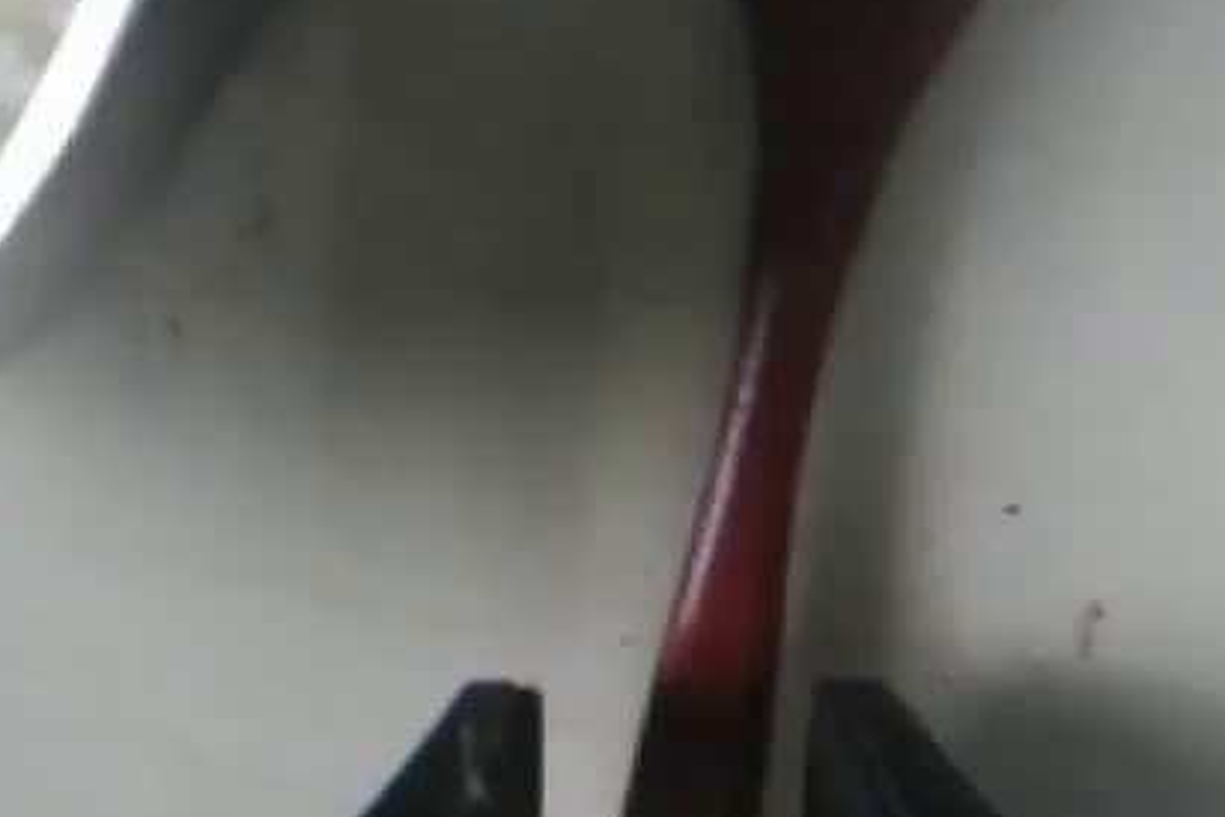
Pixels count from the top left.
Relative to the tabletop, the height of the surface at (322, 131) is 0.0 cm.
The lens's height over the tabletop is 13.0 cm.
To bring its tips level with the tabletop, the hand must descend 1.9 cm.
